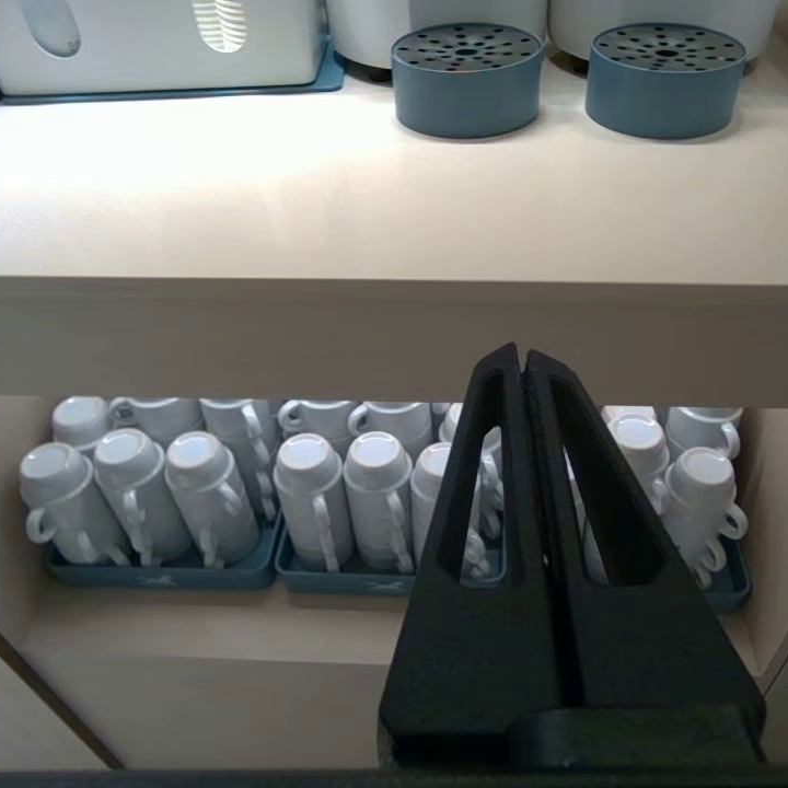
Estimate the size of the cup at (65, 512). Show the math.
Real size ≈ 14.4 cm
Opposite edges: (35, 449), (90, 563)
Size in pixels = sqrt((90 - 35)^2 + (563 - 449)^2) = 127 px
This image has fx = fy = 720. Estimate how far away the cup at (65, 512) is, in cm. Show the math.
Depth = focal length * real size / size in pixels = 720 * 14.4 / 127 = 81.6 cm
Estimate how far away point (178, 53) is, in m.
0.61
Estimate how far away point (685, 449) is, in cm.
77.4
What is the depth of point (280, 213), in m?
0.47
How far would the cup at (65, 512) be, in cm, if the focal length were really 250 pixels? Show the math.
Depth = focal length * real size / size in pixels = 250 * 14.4 / 127 = 28.3 cm
